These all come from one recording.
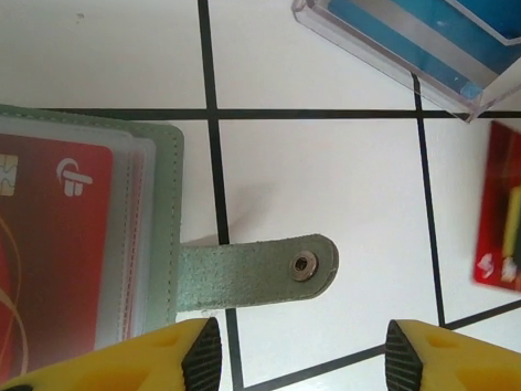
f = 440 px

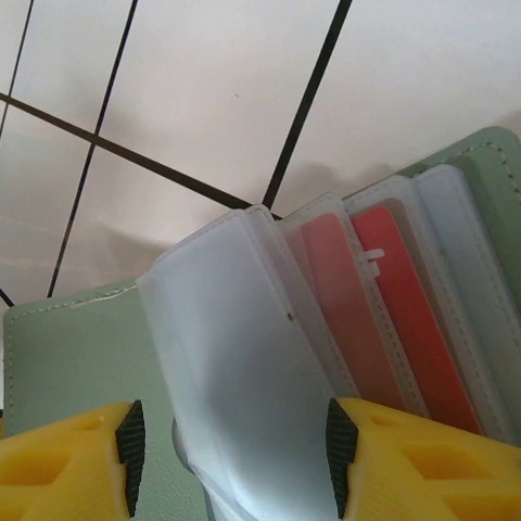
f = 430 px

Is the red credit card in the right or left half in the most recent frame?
right

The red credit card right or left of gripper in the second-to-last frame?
left

